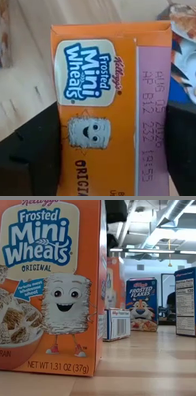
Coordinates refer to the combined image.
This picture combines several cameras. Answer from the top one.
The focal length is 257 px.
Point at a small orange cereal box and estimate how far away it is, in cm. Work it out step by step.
Position in the image: (110, 112)
Endpoints: (58, 114), (164, 114)
Apparent size = 164 − 58 = 106 px
Physical size ≈ 3.6 cm
Distance = focal length × physical size / apparent size = 257 × 3.6 / 106 = 8.7 cm
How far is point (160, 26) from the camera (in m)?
0.08
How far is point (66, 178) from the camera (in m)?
0.09
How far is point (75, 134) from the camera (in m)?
0.09
